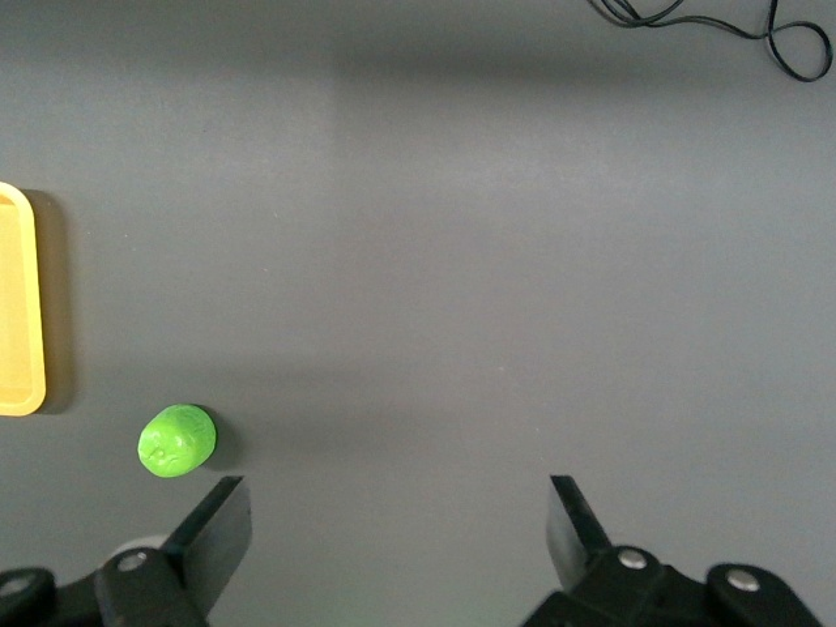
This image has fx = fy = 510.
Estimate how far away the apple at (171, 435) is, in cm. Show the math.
Physical span ~ 7.2 cm
Edge pixels: (154, 418), (200, 464)
Apparent span = sqrt((200 - 154)**2 + (464 - 418)**2) = 65 px
Depth = focal length * physical span / apparent span = 510 * 7.2 / 65 = 56.5 cm
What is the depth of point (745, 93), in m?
0.529
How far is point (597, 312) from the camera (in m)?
0.571
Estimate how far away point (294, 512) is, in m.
0.621
